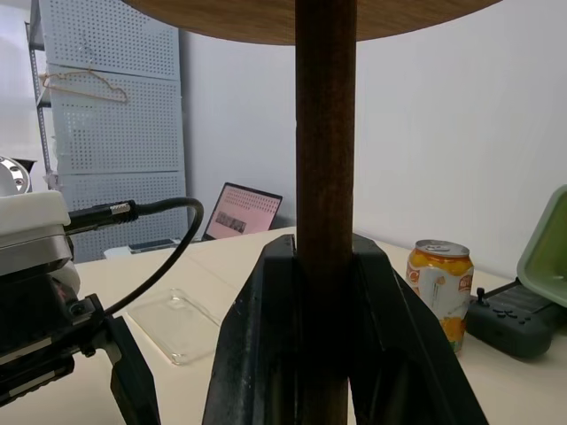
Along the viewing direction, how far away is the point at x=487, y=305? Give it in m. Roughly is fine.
0.41 m
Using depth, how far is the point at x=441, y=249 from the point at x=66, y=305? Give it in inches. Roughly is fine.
14 in
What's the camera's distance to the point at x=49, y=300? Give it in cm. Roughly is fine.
13 cm
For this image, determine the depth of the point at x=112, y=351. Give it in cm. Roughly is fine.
17 cm
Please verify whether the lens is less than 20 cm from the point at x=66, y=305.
Yes
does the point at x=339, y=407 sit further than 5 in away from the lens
No
